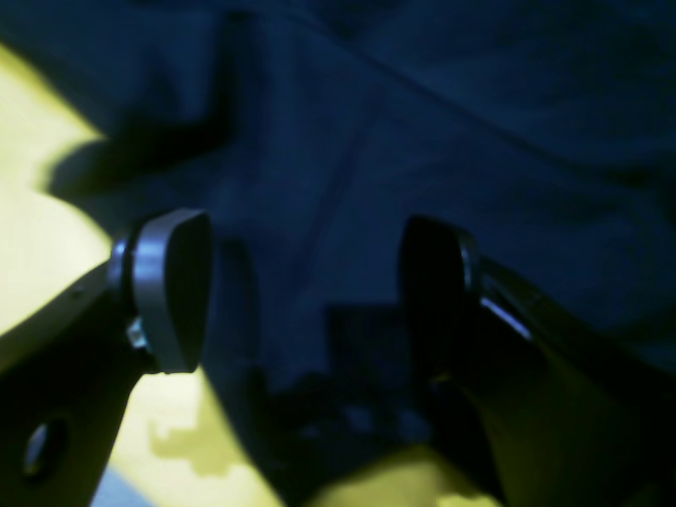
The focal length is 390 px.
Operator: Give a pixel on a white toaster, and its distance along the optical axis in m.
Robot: I can't spot any white toaster.
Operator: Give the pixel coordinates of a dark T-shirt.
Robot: (x=414, y=141)
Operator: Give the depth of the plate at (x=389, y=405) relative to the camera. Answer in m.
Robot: This photo doesn't show any plate.
